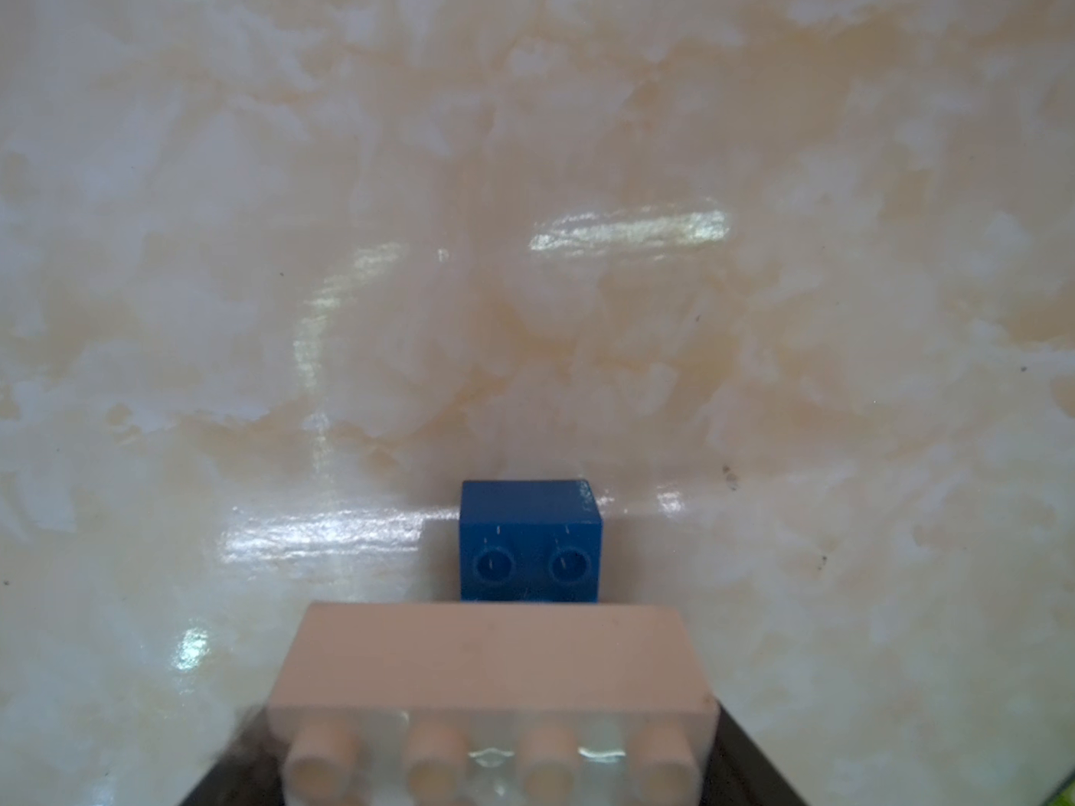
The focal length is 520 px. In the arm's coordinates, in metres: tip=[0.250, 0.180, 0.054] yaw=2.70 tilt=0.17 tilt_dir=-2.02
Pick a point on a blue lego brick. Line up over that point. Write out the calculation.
Blue lego brick: at (530, 525)
Spot straight below the gripper: (482, 714)
Error right in the picture ≈ 0.010 m
Error up in the picture ≈ 0.025 m
Picture right, in the arm's axes = (cos(yaw), sin(yaw)) = (cos(2.70), sin(2.70)) = (-0.904, 0.427)
Picture up, in the arm's axes = (-sin(yaw), cos(yaw)) = (-0.427, -0.904)
Move = error right * picture right + error up * picture up = 0.010 * (-0.904, 0.427) + 0.025 * (-0.427, -0.904) = (-0.020, -0.018) m
New position = tip + move = (0.250, 0.180) + (-0.020, -0.018) = (0.230, 0.162) m
Distance to move = sqrt((-0.020)^2 + (-0.018)^2) = 0.027 m
Lined up to begin with (within 0.02 m)? 0.027 >= 0.02, so no
